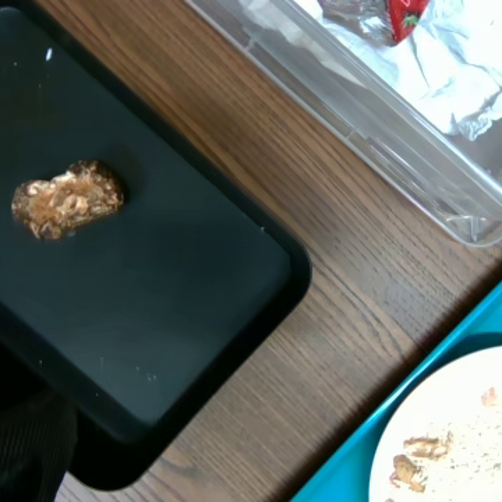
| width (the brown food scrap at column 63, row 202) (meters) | 0.032 |
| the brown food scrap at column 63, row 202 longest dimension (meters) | 0.065 |
